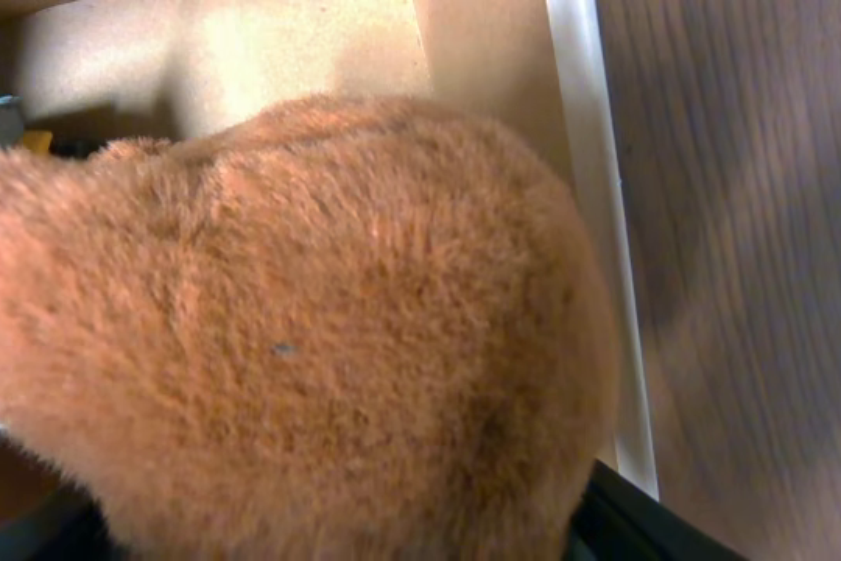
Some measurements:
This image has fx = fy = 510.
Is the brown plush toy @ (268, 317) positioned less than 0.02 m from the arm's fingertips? No
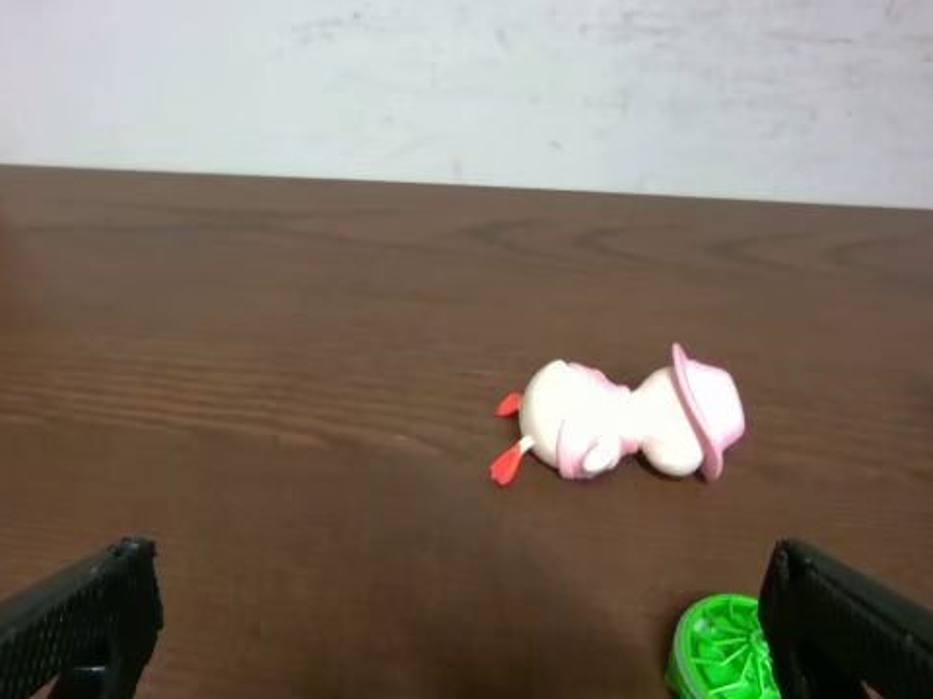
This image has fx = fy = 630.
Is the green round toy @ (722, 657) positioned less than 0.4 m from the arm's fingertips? Yes
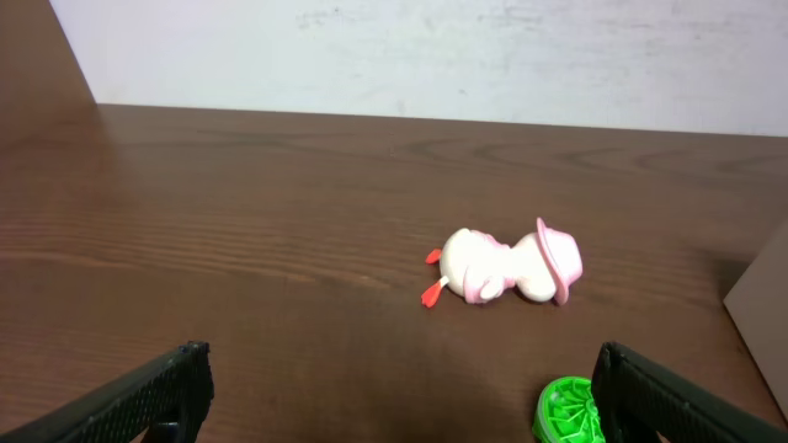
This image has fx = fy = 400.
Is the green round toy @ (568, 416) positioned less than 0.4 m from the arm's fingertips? Yes
